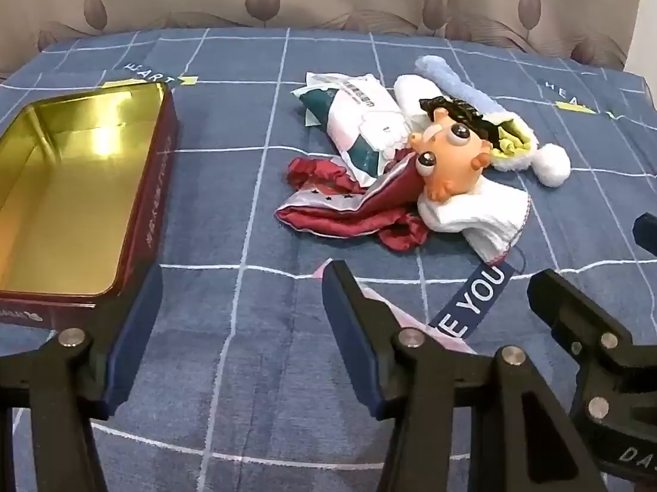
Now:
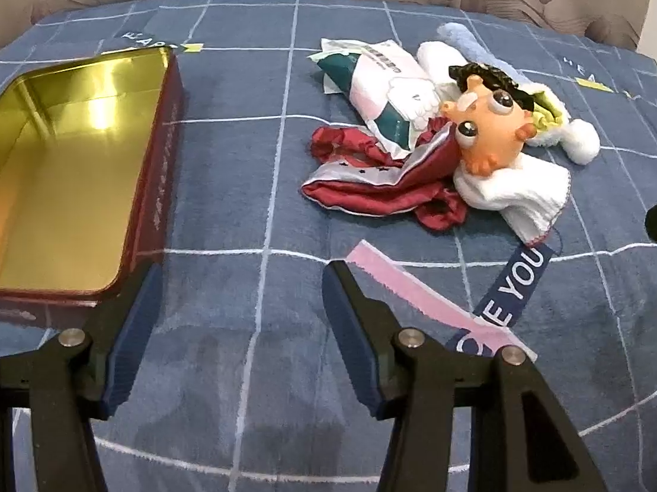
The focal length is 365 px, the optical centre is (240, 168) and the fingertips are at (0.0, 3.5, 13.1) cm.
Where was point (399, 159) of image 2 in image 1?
[366, 187]
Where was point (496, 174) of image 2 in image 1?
[452, 200]
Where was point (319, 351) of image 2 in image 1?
[283, 354]
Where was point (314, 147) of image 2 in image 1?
[290, 176]
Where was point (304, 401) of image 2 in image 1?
[268, 397]
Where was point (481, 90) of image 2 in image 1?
[446, 122]
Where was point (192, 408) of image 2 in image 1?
[172, 401]
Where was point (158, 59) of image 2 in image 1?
[155, 93]
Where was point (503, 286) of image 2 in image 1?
[461, 301]
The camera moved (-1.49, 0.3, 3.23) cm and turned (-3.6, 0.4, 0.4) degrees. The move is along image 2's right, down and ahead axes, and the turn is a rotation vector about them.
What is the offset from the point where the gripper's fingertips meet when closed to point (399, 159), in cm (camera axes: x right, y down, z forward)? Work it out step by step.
In image 1: (366, 187)
Lens distortion: too large to triangulate
Estimated depth ≈ 22.4 cm
Right of the camera ≈ 10.5 cm
Down from the camera ≈ -0.6 cm
Offset = (right, down, depth) - fingertips = (10.5, -0.6, 22.4) - (0.0, 3.5, 13.1) = (10.5, -4.1, 9.3) cm
Between the fingers? no
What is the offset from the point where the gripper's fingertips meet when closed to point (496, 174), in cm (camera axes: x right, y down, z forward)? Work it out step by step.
In image 1: (452, 200)
Lens distortion: too large to triangulate
Estimated depth ≈ 17.9 cm
Right of the camera ≈ 15.3 cm
Down from the camera ≈ 0.4 cm
Offset = (right, down, depth) - fingertips = (15.3, 0.4, 17.9) - (0.0, 3.5, 13.1) = (15.3, -3.1, 4.8) cm
Between the fingers? no
